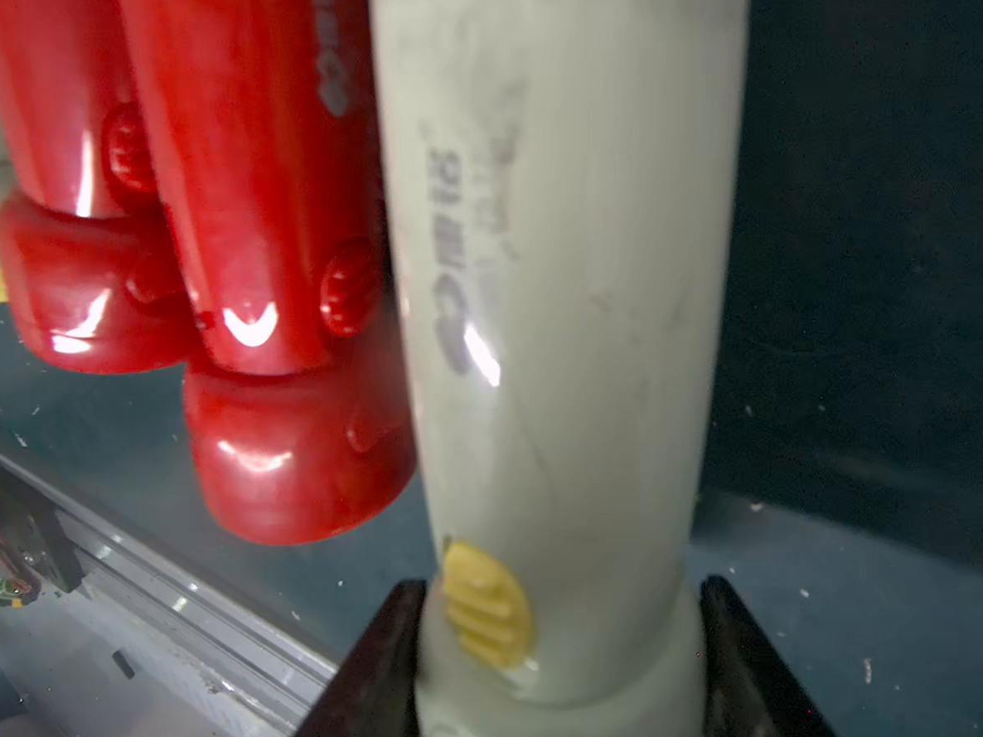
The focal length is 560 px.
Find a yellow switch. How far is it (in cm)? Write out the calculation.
Position in the image: (486, 602)
Opposite edges: (456, 542), (514, 666)
Apparent size = sqrt((514 - 456)^2 + (666 - 542)^2) = 137 px
Real size: about 1.6 cm
Distance from the camera = focal length * real size / apparent size = 560 * 1.6 / 137 = 6.5 cm
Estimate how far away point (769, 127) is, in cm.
8.7
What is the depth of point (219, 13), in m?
0.082
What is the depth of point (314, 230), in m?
0.094
